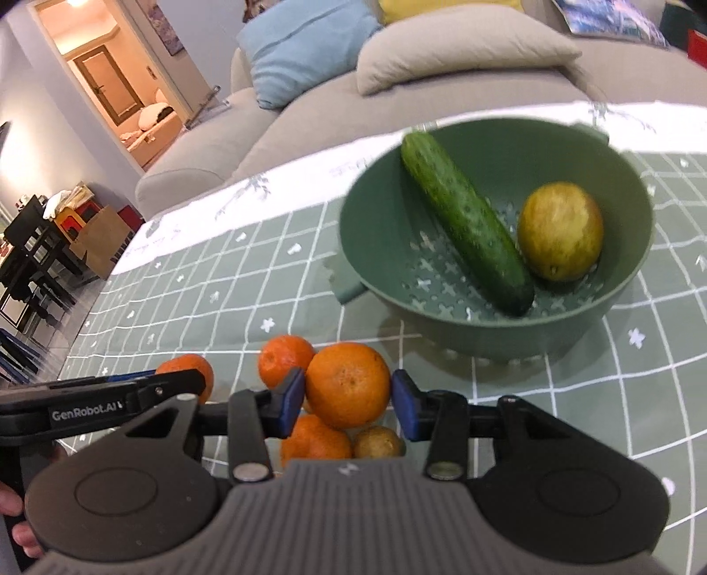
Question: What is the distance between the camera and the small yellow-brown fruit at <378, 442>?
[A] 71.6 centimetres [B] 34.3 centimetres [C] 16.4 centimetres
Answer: C

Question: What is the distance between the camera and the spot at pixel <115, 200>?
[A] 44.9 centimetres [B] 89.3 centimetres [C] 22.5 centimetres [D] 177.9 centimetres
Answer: D

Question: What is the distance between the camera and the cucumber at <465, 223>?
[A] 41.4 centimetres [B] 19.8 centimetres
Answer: B

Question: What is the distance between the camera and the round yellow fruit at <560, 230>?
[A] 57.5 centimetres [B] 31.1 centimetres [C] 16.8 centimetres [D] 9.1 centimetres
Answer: C

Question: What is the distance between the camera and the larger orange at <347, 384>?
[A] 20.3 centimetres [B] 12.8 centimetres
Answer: B

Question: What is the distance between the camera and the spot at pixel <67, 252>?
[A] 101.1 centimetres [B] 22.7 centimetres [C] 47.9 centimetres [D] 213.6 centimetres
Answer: D

